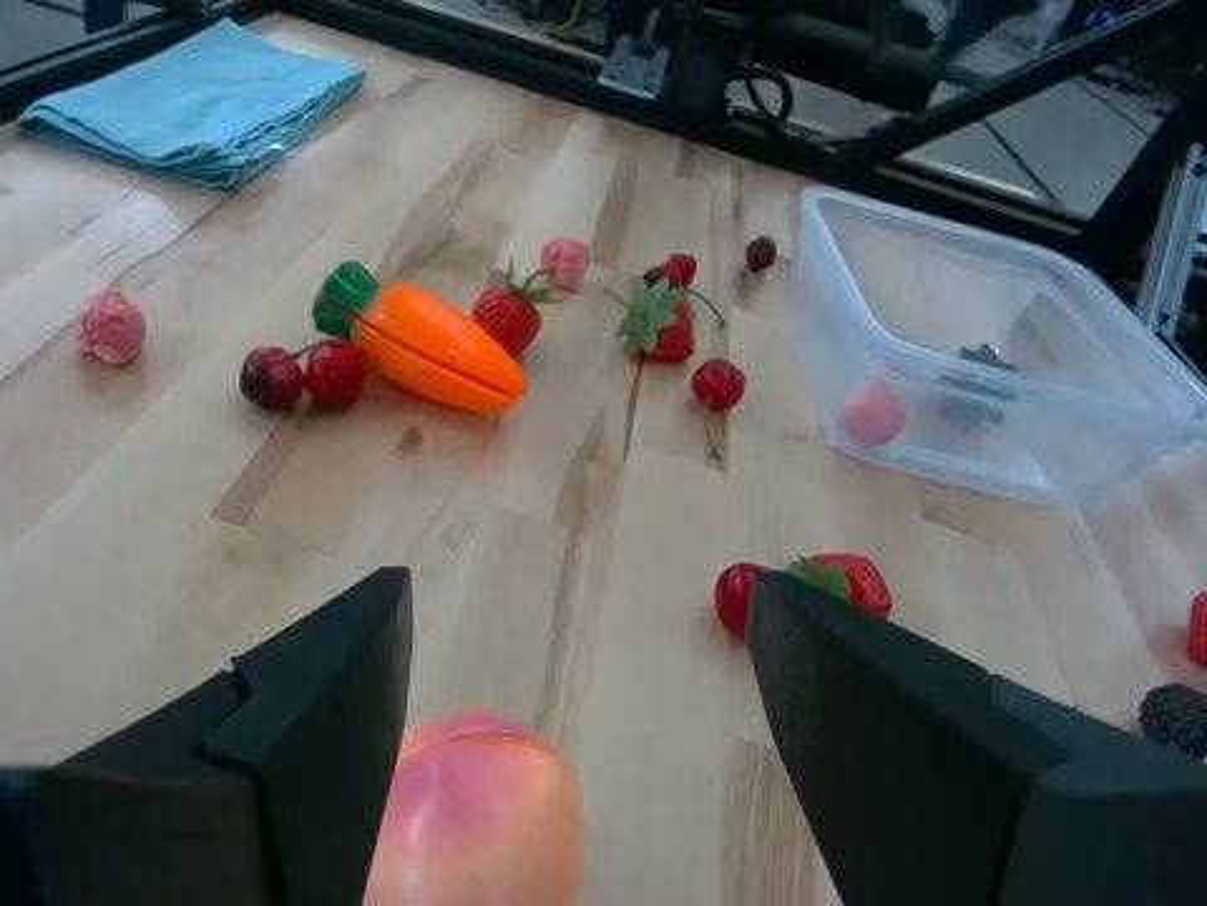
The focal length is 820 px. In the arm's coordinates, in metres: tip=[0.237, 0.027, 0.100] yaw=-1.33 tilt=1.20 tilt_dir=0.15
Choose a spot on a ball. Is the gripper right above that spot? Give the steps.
Ball: at (471, 806)
Where the gripper would land: (455, 893)
Error right in the picture: about 0.002 m
Error up in the picture: about 0.016 m
Picture right, in the arm's axes = (cos(yaw), sin(yaw)) = (cos(-1.33), sin(-1.33)) = (0.238, -0.971)
Picture up, in the arm's axes = (-sin(yaw), cos(yaw)) = (0.971, 0.238)
Move = error right * picture right + error up * picture up = 0.002 * (0.238, -0.971) + 0.016 * (0.971, 0.238) = (0.016, 0.002) m
Target = tip + move = (0.237, 0.027) + (0.016, 0.002) = (0.253, 0.029) m
Length of the move = sqrt(0.016^2 + 0.002^2) = 0.016 m
Lined up (within 0.02 m)? 0.016 < 0.02, so yes
